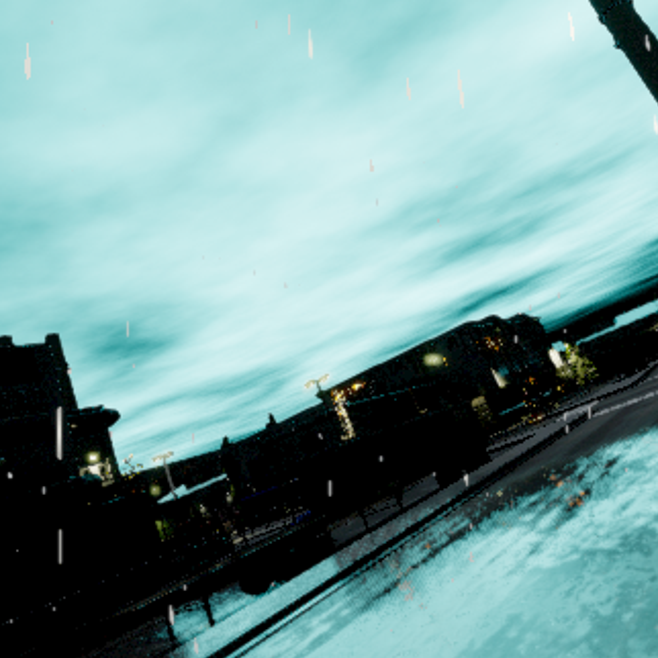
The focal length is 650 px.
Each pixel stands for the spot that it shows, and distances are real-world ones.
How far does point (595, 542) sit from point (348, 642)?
495 centimetres

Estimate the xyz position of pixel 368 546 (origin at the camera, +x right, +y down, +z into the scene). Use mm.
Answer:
(1125, 6854, 23455)

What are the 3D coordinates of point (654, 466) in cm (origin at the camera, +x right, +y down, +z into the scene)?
(842, 333, 1902)

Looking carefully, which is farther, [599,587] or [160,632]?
[160,632]

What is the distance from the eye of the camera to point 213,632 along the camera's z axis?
18560 mm

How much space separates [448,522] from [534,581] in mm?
11669

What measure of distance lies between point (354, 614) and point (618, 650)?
8078mm

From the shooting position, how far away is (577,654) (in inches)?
343

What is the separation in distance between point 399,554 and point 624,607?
1211cm

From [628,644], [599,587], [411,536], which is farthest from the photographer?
[411,536]

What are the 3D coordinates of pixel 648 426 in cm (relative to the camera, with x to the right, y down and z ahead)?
(1269, 348, 2887)

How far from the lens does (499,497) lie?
82.4 feet

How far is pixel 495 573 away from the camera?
14.2 meters

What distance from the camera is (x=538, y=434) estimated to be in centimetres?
4637

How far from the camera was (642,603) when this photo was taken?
9522 mm

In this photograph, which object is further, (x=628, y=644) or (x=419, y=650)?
(x=419, y=650)

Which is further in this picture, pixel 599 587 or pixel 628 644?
pixel 599 587

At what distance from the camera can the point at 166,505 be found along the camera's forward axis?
134 ft

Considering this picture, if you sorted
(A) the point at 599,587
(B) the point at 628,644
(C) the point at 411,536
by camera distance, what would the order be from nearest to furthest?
(B) the point at 628,644 < (A) the point at 599,587 < (C) the point at 411,536

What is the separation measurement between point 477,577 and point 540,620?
13.7 ft

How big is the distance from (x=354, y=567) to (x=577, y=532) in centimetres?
790

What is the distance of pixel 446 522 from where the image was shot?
2425cm

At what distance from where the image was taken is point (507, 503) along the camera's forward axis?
2289cm
